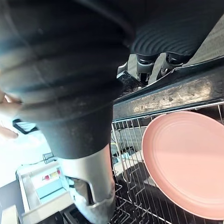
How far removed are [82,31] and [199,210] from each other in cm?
36.5

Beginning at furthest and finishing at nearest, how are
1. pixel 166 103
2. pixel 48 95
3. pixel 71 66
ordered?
pixel 166 103, pixel 48 95, pixel 71 66

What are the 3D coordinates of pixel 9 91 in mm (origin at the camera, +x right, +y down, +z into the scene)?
(-70, -14, 94)

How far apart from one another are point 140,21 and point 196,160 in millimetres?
284

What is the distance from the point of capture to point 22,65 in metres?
0.081

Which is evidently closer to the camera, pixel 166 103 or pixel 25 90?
pixel 25 90

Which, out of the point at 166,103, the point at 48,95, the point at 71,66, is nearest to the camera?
the point at 71,66

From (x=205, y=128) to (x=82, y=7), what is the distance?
0.840 feet

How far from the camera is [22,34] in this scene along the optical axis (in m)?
0.070

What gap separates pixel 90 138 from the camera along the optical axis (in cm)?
11.0

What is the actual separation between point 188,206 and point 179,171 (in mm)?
68

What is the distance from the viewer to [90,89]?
80 millimetres

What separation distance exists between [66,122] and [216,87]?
200 mm

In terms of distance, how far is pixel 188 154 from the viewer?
298 mm

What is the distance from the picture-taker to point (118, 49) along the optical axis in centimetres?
10.2

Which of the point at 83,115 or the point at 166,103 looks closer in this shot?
the point at 83,115

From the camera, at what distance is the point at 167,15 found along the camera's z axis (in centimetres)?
12.6

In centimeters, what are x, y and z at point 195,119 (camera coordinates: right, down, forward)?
(14.5, 1.3, 25.2)

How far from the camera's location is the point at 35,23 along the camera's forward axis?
72 mm

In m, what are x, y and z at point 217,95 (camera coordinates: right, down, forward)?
(0.143, -0.023, 0.198)

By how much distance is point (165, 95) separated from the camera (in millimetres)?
253

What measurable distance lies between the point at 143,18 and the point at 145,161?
31.8 centimetres
